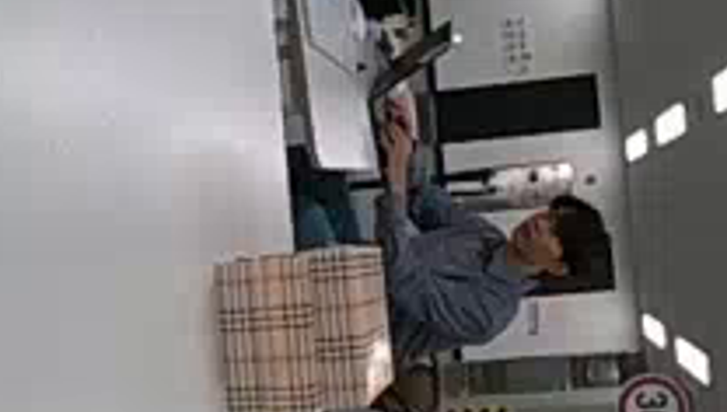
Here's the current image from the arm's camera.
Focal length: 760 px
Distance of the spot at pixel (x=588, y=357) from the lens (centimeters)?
Somewhere near 795.0 centimeters.
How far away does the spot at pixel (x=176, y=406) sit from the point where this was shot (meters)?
0.426 meters, roughly.
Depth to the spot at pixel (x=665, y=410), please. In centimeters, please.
It's 453.7 centimeters away.
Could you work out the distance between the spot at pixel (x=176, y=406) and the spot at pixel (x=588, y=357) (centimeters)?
Looks like 808.4 centimeters.
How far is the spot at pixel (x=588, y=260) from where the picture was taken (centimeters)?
Depth: 191.8 centimeters.
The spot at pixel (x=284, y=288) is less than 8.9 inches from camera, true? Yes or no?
No
